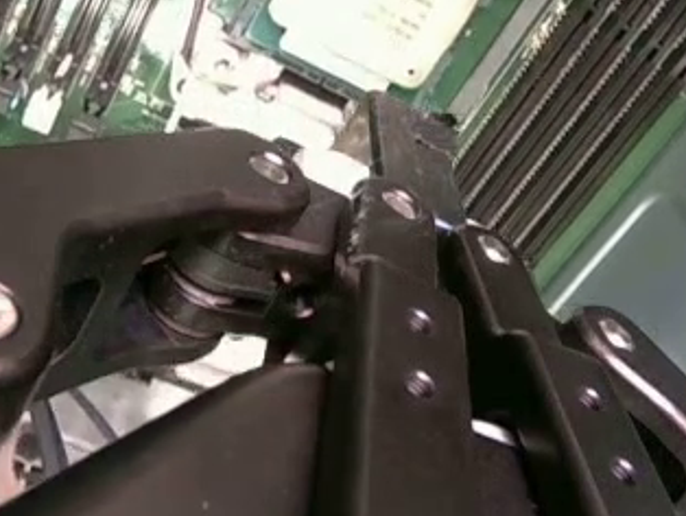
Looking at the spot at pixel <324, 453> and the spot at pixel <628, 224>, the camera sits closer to the spot at pixel <324, 453>.
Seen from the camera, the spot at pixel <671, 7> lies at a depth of 0.204 m.
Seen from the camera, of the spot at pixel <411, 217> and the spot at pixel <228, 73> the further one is the spot at pixel <228, 73>.
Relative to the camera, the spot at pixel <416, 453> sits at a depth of 0.076 m.
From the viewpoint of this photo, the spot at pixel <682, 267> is 0.211 m away.
